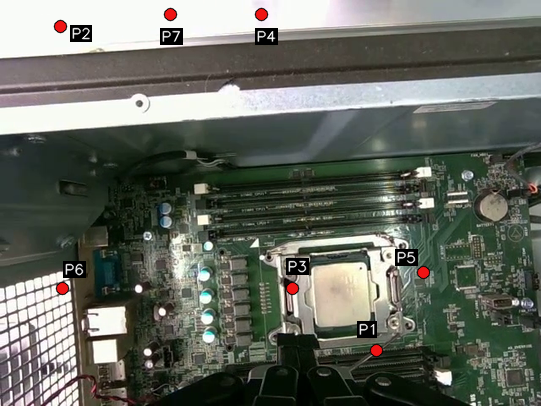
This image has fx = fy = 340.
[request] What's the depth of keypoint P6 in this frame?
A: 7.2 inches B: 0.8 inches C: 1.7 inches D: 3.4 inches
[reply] A
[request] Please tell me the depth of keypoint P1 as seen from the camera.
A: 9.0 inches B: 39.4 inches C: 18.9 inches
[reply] A
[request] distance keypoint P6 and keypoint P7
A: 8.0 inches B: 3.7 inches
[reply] A
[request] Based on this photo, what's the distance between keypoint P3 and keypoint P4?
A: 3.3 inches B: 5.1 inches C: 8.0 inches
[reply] C
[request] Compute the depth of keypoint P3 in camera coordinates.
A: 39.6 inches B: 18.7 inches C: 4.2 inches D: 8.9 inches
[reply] D
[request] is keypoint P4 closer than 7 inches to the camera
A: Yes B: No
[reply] B
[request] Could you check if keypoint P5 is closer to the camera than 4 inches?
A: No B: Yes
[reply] A
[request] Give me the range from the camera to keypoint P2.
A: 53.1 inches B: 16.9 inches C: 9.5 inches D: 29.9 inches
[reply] C
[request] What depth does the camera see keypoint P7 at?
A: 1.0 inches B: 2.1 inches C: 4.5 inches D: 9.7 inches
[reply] D
